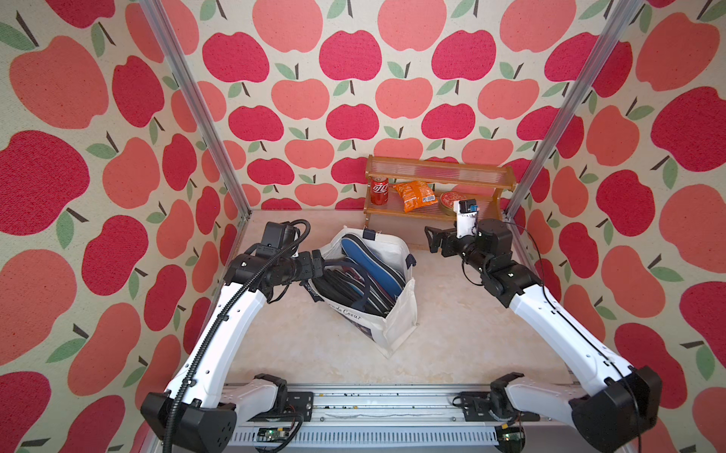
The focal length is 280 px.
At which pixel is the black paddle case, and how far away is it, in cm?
(341, 289), 78.9 cm
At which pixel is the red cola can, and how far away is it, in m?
(379, 185), 0.960 m
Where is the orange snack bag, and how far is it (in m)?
(415, 195), 1.006 m
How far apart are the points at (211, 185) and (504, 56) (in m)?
1.044
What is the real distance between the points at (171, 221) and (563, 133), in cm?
127.2
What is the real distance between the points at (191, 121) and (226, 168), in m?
0.197
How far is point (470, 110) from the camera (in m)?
0.938
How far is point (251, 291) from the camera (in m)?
0.463
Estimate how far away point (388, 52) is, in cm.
82.0
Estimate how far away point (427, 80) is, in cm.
87.8
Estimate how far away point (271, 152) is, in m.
1.050
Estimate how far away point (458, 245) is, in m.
0.667
